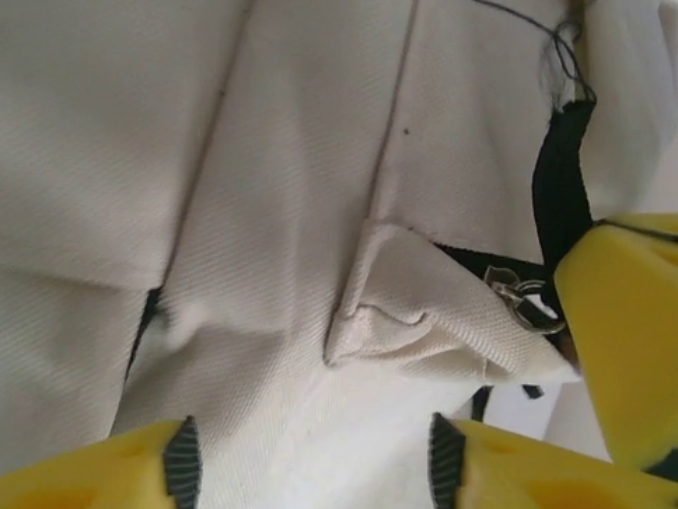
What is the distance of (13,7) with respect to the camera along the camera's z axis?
8.4 cm

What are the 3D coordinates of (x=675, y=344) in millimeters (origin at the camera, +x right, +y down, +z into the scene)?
(52, 14, 87)

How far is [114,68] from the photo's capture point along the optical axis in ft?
0.317

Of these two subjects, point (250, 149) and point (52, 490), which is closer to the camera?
point (52, 490)

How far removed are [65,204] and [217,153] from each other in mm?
33

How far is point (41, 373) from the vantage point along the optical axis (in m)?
0.113

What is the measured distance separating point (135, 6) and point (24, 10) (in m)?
0.019

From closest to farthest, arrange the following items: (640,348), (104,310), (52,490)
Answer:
(52,490), (640,348), (104,310)

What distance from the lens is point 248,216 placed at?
0.125m

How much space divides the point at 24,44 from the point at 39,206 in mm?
30

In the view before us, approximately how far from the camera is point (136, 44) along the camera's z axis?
0.098 meters

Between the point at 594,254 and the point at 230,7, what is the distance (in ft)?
0.285

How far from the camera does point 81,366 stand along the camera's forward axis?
116 millimetres

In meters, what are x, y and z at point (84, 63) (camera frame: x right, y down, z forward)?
(-0.045, -0.034, 0.093)

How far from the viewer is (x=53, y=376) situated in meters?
0.115

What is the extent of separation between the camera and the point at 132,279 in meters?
0.120

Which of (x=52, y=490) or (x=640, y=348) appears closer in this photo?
(x=52, y=490)

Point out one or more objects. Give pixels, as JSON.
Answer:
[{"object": "small metal ring", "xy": [528, 306]}]
